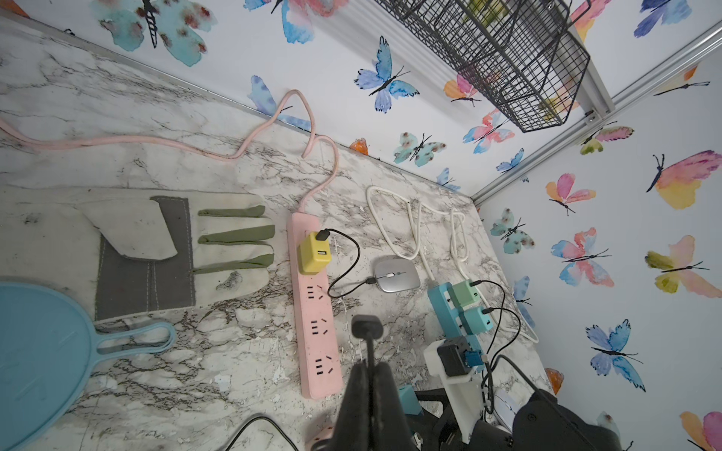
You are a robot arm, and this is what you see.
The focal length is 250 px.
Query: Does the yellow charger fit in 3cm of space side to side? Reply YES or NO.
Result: NO
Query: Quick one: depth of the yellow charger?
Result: 30.9cm.
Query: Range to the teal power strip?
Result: 49.9cm from the camera.
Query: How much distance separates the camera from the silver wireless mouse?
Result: 45.6cm from the camera.
